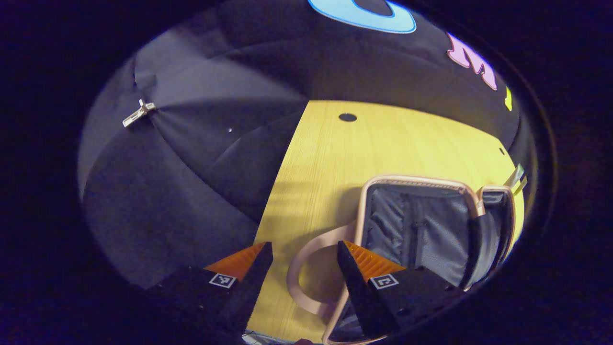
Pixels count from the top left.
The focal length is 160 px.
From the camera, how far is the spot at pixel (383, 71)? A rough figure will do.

~31 cm

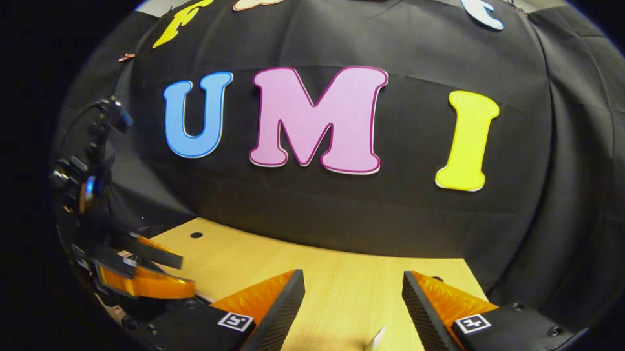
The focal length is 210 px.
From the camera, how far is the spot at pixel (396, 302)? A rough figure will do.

~38 cm

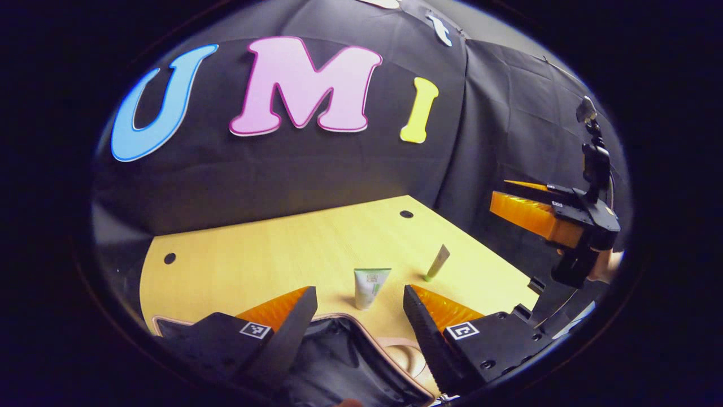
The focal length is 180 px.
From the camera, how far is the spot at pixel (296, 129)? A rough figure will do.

~40 cm

